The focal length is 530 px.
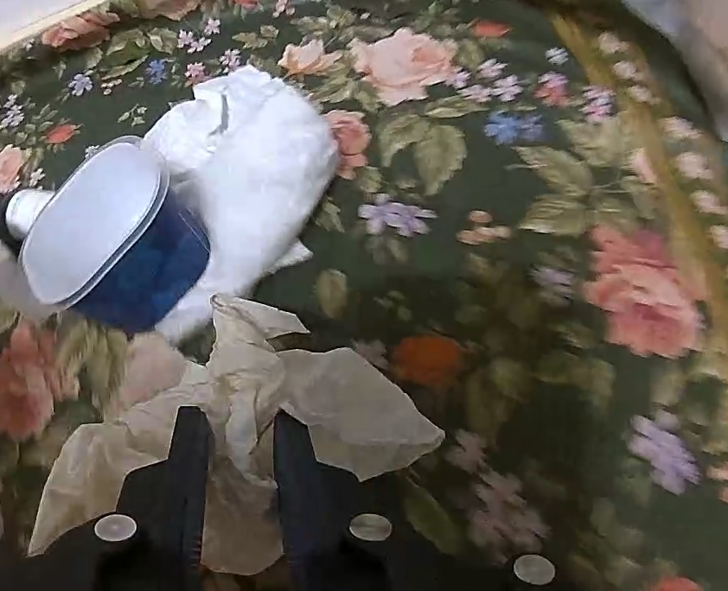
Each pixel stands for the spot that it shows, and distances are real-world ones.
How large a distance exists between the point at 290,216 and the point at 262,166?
22 millimetres

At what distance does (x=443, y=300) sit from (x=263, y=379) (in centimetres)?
8.7

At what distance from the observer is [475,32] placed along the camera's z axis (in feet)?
0.856

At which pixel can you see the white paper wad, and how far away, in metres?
[255, 165], 0.192 metres

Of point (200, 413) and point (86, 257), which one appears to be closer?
point (200, 413)

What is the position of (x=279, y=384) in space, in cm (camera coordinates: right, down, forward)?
(-2.0, 2.2, 12.7)

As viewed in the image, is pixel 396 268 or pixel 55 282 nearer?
pixel 55 282

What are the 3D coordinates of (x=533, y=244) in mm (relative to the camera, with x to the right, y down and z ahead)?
(66, -19, 198)

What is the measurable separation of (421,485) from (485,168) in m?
0.130

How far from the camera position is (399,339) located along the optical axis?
0.187 metres

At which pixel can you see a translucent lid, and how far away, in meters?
[118,234], 0.164 meters

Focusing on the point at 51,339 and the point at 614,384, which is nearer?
the point at 614,384

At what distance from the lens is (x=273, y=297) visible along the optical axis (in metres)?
0.202

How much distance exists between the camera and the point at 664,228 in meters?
0.193

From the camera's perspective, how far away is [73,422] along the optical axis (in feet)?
0.608

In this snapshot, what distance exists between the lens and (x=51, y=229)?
6.84 inches

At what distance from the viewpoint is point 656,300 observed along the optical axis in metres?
0.180

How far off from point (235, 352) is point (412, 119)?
0.151 metres

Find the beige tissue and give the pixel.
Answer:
(248,390)

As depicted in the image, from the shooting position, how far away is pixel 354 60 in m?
0.263

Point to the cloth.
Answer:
(592, 208)
